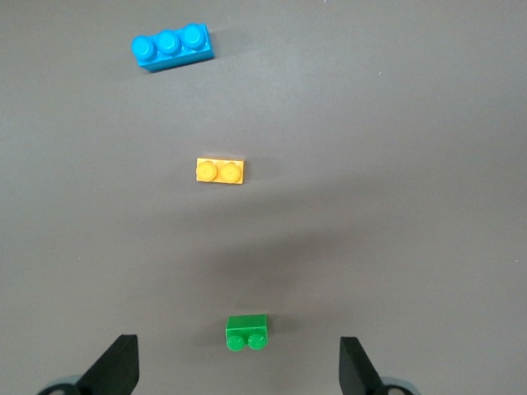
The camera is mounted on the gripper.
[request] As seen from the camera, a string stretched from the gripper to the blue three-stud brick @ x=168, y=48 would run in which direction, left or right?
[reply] left
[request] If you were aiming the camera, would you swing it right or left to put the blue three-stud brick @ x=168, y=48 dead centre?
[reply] left
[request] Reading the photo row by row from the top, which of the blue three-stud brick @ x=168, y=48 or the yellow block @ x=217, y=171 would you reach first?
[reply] the blue three-stud brick
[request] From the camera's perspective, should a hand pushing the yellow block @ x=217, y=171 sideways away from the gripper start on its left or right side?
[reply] right
